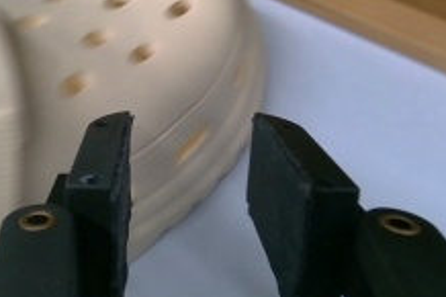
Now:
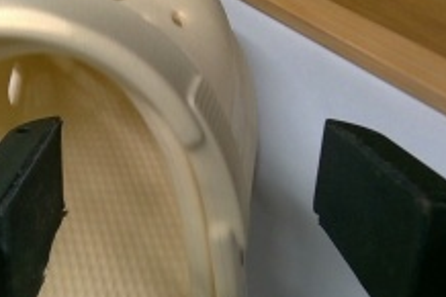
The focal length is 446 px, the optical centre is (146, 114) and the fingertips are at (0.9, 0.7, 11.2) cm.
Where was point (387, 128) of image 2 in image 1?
[391, 93]
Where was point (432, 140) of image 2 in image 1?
[437, 101]
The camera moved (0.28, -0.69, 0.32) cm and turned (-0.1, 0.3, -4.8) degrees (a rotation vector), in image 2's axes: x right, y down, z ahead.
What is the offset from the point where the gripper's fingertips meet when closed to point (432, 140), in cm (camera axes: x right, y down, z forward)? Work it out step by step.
Same point in image 1: (437, 101)
Lens distortion: small
Corrected for the turn = (437, 101) rotated by (0.1, -0.3, 4.8) degrees = (434, 124)
Disparity in y = 124 - 140 = -16 px
Pixels from centre = 124 - 114 = 10 px
Depth = (focal length · move down - pixels from centre · move ahead) / disparity = (446 · (-0.69) - 10 · 0.32) / (-16) = (-307.74 - 3.2) / (-16) = -310.94 / (-16) = 19.4 cm
Right of the camera ≈ 12.6 cm
Down from the camera ≈ 1.1 cm
From the fingertips = (right, down, depth) - fingertips = (12.6, 1.1, 19.4) - (0.9, 0.7, 11.2) = (11.7, 0.4, 8.2) cm
Between the fingers? no
